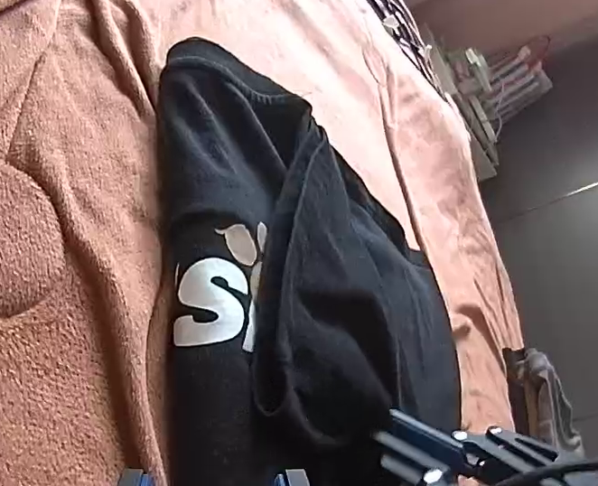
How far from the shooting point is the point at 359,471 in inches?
7.68

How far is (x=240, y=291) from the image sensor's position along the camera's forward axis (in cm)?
19.4

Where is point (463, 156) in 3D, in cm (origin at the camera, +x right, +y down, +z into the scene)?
(23.0, -12.4, 74.1)

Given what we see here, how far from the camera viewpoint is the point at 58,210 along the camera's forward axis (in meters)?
0.166

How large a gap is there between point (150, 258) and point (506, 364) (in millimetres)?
570

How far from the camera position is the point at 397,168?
1.732ft

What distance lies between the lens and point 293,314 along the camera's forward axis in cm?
19.8

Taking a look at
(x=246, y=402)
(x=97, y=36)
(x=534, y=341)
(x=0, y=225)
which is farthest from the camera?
(x=534, y=341)

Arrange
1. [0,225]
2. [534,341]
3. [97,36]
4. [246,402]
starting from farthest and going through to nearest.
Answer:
1. [534,341]
2. [97,36]
3. [246,402]
4. [0,225]

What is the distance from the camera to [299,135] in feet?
0.937

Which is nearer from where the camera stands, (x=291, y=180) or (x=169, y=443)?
(x=169, y=443)

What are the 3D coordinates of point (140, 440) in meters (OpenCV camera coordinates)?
(-0.046, 0.058, 0.151)

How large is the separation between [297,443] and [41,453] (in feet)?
0.295

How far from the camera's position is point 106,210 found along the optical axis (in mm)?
182

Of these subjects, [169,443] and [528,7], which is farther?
[528,7]

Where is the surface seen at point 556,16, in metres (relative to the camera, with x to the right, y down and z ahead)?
(0.963, -0.853, 1.760)

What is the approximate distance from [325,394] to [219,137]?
0.116 meters

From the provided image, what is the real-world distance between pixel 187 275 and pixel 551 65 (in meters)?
2.209

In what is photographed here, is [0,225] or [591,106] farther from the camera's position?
[591,106]

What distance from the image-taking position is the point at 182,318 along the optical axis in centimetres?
18.4

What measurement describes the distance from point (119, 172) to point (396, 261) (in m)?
0.227

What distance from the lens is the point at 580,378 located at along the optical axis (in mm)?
1503

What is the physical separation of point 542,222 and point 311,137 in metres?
1.721
